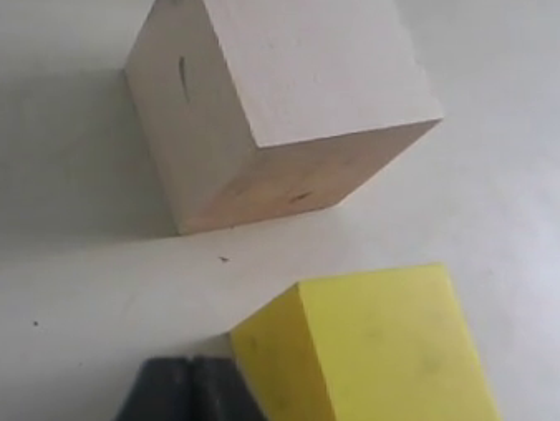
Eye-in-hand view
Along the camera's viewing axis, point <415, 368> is 27.3 centimetres out.
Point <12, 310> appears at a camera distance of 28.4 centimetres.
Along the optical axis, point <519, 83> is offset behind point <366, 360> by 18.2 centimetres.
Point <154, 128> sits 32.6 centimetres from the camera.
